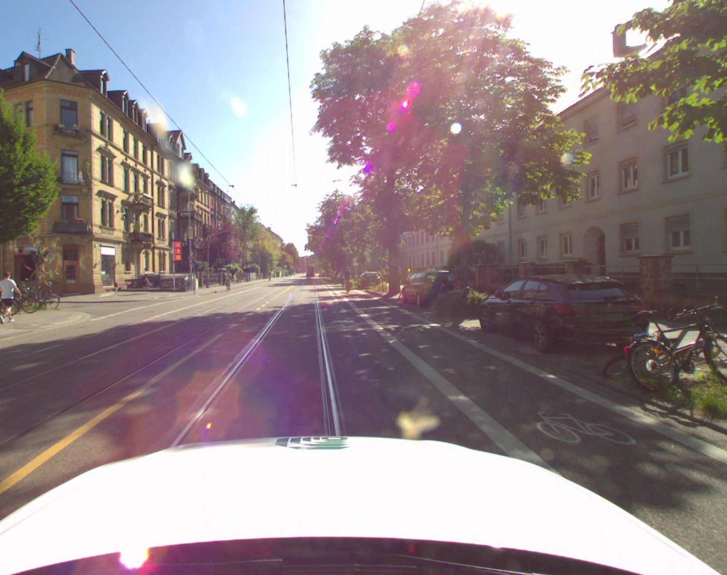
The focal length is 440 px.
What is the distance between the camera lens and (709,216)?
18.7 meters

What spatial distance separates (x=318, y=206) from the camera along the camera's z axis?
217 feet

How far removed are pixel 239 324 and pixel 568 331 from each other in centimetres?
805

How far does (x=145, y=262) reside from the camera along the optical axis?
139 feet

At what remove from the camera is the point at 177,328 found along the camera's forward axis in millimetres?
11566

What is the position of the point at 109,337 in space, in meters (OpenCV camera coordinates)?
(-6.13, 1.20, 9.92)

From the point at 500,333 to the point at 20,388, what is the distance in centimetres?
971

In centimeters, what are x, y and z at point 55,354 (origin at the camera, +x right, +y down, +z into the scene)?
(-599, 129, 791)

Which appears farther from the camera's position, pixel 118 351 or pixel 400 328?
pixel 400 328

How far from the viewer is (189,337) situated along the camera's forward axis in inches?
394

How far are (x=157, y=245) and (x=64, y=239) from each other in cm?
1486

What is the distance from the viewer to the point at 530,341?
392 inches

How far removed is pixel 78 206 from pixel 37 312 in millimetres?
16732

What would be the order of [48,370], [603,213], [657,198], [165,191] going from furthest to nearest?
[165,191]
[603,213]
[657,198]
[48,370]

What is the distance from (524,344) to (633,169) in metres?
17.2

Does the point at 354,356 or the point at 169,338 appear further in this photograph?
the point at 169,338

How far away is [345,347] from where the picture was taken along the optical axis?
8.89 meters

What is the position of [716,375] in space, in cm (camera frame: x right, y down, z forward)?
(464, 114, 665)

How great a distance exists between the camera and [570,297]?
856 centimetres

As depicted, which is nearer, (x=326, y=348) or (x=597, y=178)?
(x=326, y=348)

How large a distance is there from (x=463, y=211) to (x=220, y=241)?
48437 mm

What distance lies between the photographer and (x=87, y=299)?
89.2 feet

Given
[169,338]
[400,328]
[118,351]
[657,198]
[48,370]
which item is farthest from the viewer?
[657,198]
